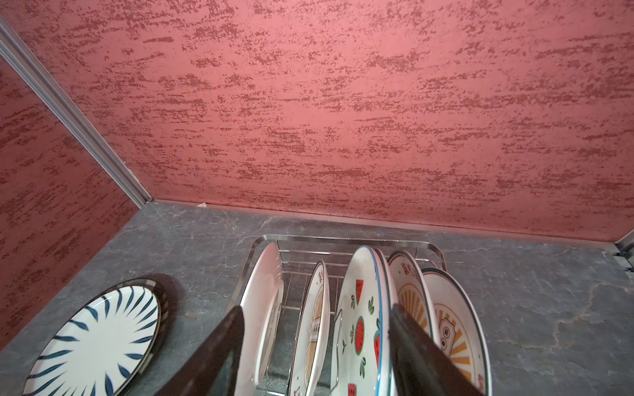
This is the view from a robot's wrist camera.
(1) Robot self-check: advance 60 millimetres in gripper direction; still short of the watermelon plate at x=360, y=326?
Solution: yes
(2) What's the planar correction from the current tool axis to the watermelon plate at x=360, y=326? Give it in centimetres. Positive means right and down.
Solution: +6.2, +17.9
